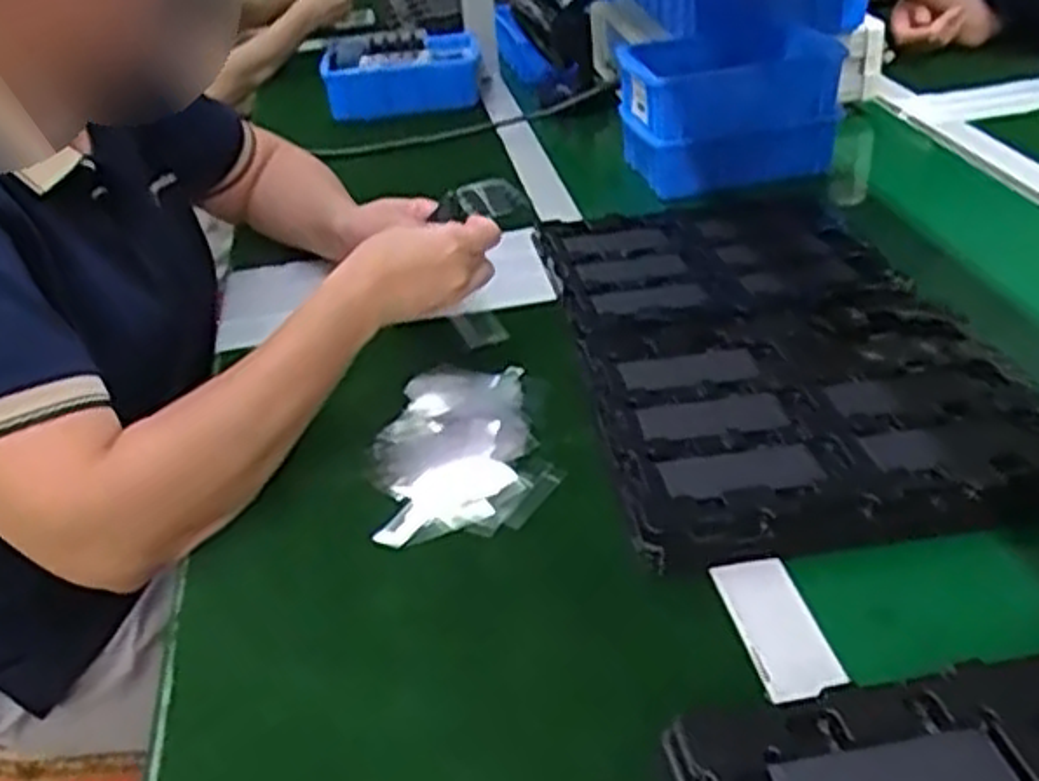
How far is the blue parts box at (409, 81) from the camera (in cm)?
137.2
